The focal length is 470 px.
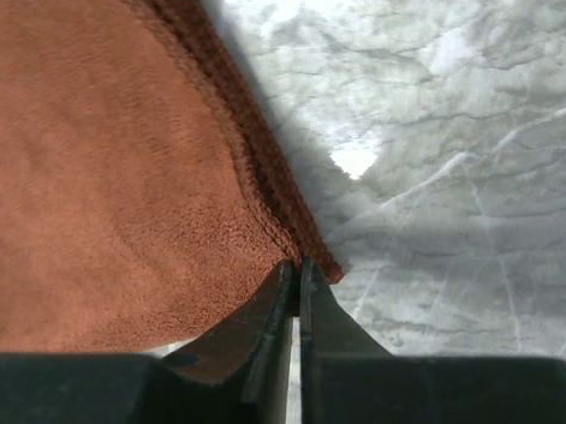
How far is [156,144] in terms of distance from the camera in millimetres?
174

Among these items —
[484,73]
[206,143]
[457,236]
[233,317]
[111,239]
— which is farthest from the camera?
[111,239]

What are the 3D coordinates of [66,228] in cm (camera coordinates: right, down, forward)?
(-9.5, 0.7, 21.4)

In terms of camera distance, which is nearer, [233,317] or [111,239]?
[233,317]

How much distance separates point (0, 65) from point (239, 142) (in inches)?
4.15

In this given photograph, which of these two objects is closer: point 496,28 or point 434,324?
point 496,28

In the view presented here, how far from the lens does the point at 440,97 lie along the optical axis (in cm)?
12.9

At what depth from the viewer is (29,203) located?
218 mm

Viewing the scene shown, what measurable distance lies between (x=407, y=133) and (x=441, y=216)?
1.09 inches

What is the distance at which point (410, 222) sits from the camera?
14.8 centimetres

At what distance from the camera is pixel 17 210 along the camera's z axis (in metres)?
0.224

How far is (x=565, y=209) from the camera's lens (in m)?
0.126

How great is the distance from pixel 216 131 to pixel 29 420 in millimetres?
135

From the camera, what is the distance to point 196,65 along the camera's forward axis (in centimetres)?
15.0

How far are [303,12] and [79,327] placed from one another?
7.25 inches

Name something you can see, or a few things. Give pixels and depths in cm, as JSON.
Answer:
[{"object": "towel", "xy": [77, 171], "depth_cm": 19.7}]

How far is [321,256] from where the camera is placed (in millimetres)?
164

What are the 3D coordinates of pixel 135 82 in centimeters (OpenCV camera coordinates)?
(-5.1, -4.5, 16.7)
